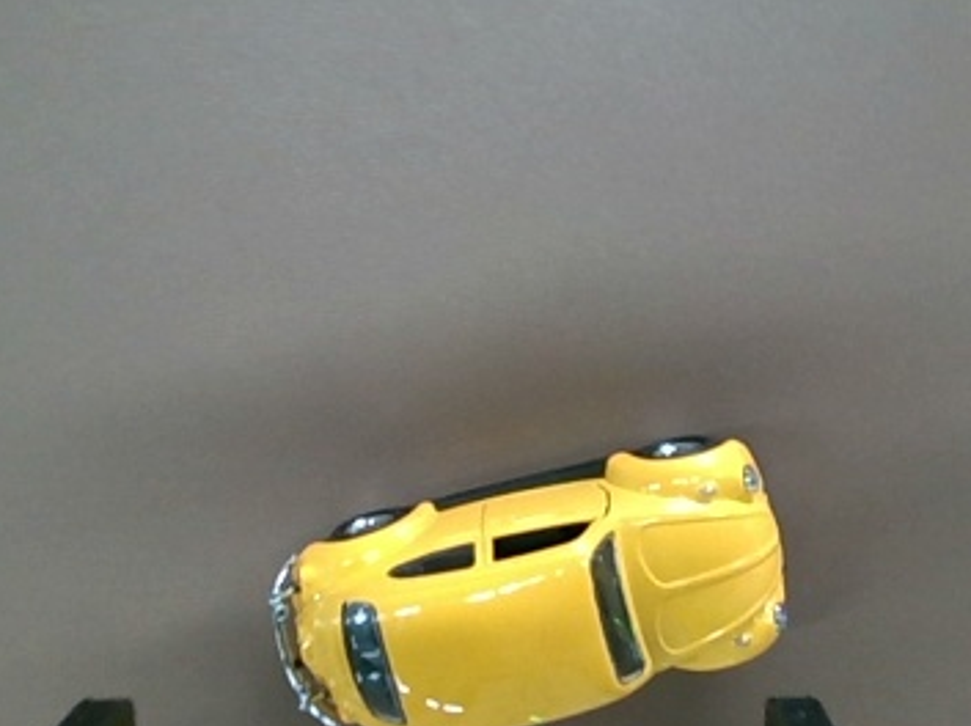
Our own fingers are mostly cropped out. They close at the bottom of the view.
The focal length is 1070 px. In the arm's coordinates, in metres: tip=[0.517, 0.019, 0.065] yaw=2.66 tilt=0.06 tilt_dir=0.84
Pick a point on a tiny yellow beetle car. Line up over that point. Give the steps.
Tiny yellow beetle car: at (502, 606)
Spot straight below the gripper: (470, 603)
Error right in the picture ≈ 0.006 m
Error up in the picture ≈ -0.001 m
Picture right, in the arm's axes = (cos(yaw), sin(yaw)) = (cos(2.66), sin(2.66)) = (-0.886, 0.463)
Picture up, in the arm's axes = (-sin(yaw), cos(yaw)) = (-0.463, -0.886)
Move = error right × picture right + error up × picture up = 0.006 × (-0.886, 0.463) + (-0.001) × (-0.463, -0.886) = (-0.005, 0.004) m
New position = tip + move = (0.517, 0.019) + (-0.005, 0.004) = (0.512, 0.023) m
Distance to move = √((-0.005)² + 0.004²) = 0.006 m
Already lined up (within 0.02 m)? 0.006 < 0.02, so yes
